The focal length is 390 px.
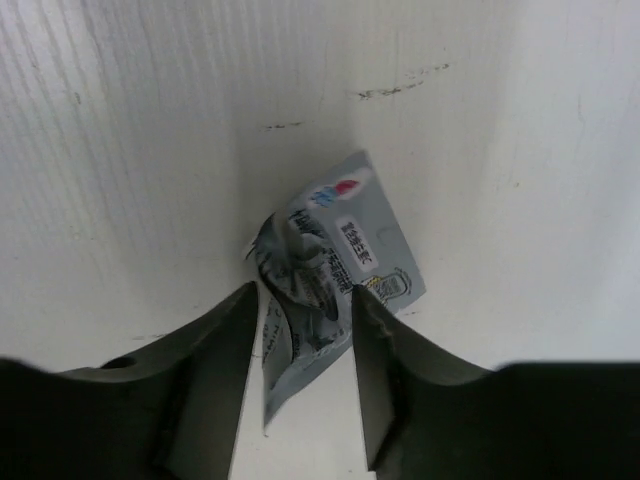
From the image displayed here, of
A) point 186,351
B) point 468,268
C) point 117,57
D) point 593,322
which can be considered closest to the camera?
point 186,351

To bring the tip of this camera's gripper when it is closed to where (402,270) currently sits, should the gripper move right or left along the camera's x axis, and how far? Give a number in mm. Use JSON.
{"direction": "right", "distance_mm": 42}

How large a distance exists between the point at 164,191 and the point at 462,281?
5.40 inches

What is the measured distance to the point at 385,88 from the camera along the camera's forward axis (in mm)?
131

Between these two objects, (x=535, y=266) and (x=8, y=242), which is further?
(x=535, y=266)

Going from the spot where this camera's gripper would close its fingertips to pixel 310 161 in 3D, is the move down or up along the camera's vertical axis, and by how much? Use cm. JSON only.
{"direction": "up", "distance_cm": 4.6}

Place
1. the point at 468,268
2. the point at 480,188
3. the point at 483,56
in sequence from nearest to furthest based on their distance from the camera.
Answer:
1. the point at 483,56
2. the point at 480,188
3. the point at 468,268

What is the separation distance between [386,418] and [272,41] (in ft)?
0.351

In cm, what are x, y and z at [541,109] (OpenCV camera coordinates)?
(8.4, -5.2, 14.6)

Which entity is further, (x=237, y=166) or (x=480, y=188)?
(x=480, y=188)

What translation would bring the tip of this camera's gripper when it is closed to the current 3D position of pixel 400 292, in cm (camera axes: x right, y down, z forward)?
(4.3, 0.5, 2.9)

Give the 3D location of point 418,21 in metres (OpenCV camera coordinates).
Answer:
(0.031, -0.070, 0.122)

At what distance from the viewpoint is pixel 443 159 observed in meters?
0.150

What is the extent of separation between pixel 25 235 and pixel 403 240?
5.49 inches

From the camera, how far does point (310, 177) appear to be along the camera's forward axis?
14.1 cm

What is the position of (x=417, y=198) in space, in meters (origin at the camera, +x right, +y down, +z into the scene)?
(0.039, -0.019, 0.156)

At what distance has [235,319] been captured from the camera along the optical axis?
0.358ft

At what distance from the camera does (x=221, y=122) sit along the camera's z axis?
0.412ft

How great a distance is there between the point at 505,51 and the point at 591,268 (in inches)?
5.13

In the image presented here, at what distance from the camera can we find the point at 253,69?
119 millimetres

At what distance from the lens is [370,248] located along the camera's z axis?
6.26 inches

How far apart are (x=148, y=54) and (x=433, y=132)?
97mm

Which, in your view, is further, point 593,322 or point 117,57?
point 593,322

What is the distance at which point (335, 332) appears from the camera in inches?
6.01

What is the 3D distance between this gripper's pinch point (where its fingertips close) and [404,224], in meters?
0.050

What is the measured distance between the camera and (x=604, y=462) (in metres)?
0.029

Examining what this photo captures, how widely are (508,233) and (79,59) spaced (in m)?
0.174
